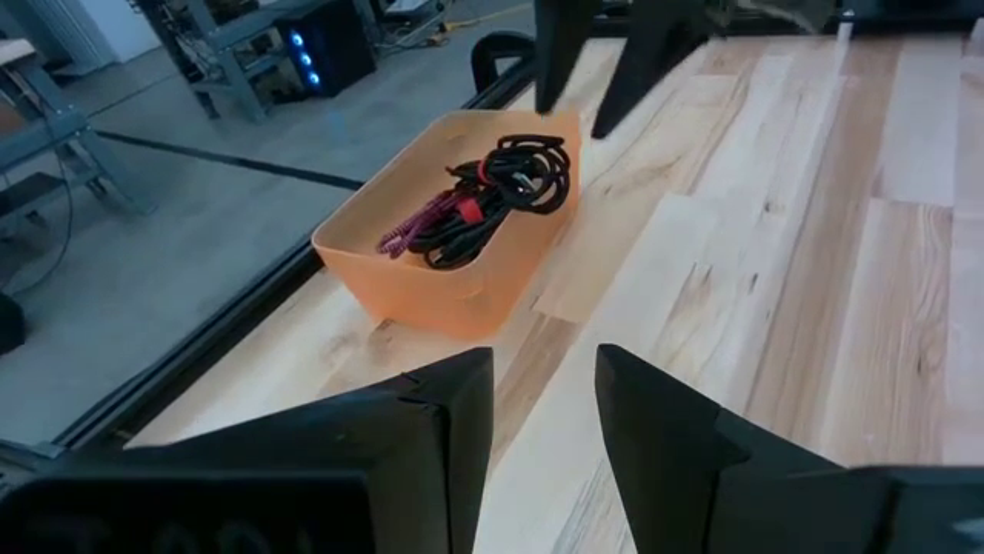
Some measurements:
camera-to-orange tray distance (inches) = 11.7
the orange tray est. width (inches) = 8.2
